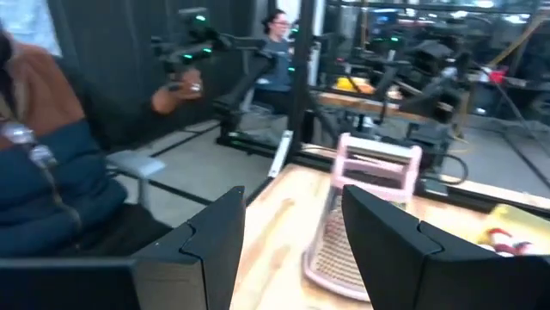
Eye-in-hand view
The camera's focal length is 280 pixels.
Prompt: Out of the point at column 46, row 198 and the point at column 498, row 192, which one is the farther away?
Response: The point at column 498, row 192.

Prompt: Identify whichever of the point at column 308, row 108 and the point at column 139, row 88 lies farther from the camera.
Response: The point at column 139, row 88.

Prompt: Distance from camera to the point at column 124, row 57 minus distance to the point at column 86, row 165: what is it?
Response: About 75.9 in.

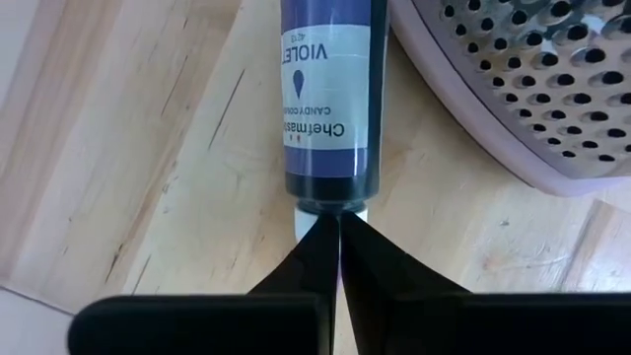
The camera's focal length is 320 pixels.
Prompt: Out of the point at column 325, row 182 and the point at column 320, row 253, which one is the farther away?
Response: The point at column 325, row 182.

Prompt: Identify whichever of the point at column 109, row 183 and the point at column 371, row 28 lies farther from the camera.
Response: The point at column 109, row 183.

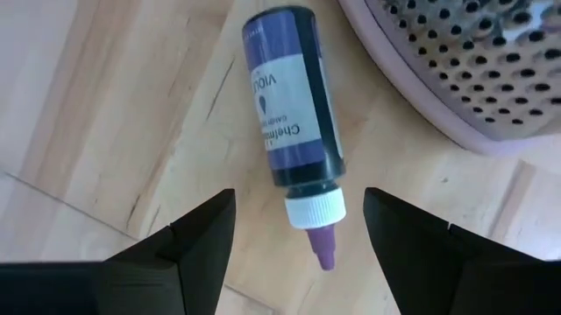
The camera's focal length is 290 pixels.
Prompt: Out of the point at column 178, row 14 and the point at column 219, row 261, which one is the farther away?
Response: The point at column 178, row 14.

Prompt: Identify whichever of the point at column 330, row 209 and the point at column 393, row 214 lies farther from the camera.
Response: The point at column 330, row 209.

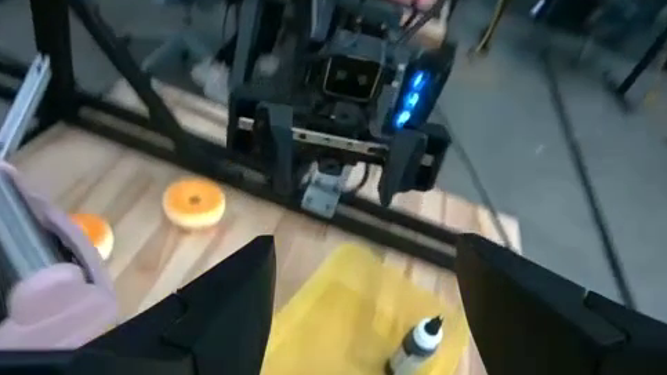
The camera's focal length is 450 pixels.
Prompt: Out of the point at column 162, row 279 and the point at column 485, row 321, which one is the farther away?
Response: The point at column 162, row 279.

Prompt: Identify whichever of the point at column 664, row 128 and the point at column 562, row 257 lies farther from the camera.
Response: The point at column 664, row 128.

